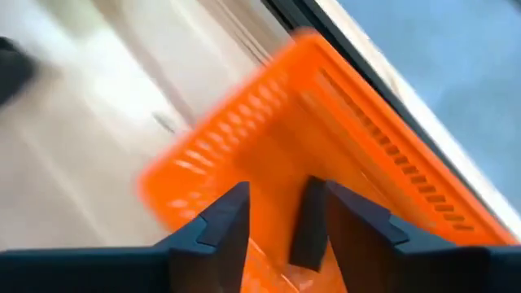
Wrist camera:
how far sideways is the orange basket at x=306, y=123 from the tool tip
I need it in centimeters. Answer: right 1.6 cm
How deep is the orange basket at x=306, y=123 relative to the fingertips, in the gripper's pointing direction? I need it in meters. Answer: 0.074 m
